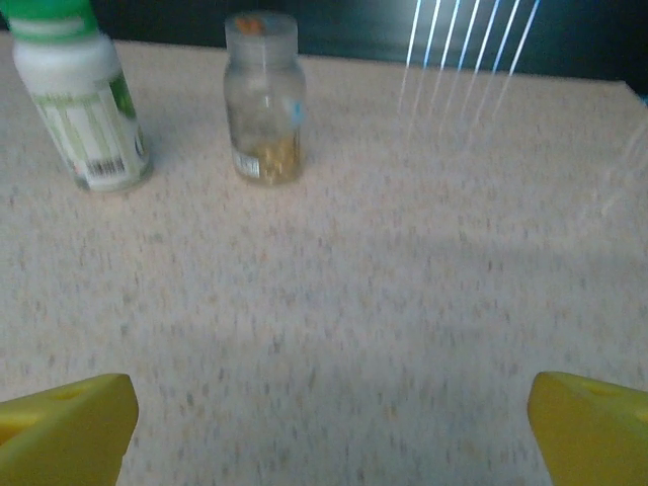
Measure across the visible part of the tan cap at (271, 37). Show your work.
True size ≈ 3.8 cm
Opposite edges: (226, 37), (297, 37)
Apparent size = 297 - 226 = 71 px
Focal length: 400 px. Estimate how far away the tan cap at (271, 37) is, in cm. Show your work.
Distance from the camera = focal length * true size / apparent size = 400 * 3.8 / 71 = 21.4 cm
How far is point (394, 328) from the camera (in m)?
0.198
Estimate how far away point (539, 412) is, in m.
0.090
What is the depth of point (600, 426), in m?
0.070
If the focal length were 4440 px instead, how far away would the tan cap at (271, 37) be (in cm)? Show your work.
Distance from the camera = focal length * true size / apparent size = 4440 * 3.8 / 71 = 237.6 cm
